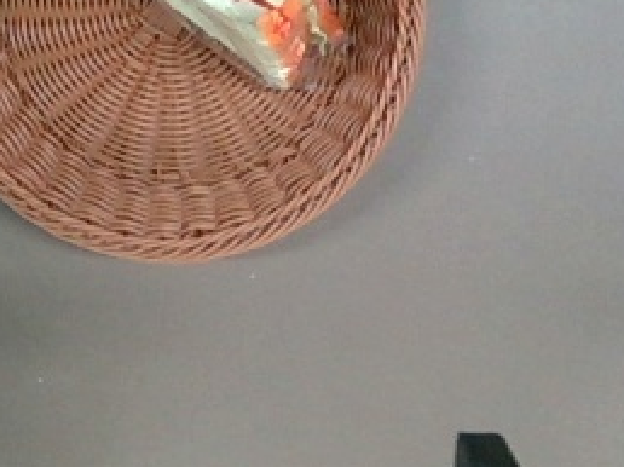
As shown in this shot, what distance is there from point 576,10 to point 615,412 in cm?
26.9

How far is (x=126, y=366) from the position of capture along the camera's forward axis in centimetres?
63.0

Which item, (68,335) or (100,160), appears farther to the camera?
(68,335)

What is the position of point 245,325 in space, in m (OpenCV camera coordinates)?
(-0.045, 0.060, 0.627)

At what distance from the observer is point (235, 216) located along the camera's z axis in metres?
0.564

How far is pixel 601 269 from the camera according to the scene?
62.9 cm

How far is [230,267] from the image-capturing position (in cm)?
61.7

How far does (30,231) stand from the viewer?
1.986 feet

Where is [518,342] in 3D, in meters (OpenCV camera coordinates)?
(0.136, 0.070, 0.638)

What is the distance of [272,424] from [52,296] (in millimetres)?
170

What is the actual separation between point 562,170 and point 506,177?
0.118ft

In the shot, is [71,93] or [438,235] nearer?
[71,93]

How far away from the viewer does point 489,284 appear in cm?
62.8

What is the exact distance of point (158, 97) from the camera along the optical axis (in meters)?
0.574

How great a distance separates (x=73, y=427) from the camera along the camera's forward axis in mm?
639

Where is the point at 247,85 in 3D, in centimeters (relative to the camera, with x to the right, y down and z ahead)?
(-4.0, -9.2, 57.4)

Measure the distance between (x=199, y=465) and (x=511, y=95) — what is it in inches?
12.67

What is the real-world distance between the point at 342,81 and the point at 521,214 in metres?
0.149

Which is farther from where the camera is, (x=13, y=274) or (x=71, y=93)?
(x=13, y=274)

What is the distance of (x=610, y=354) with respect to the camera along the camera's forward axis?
643 mm

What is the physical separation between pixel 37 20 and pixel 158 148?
108 mm
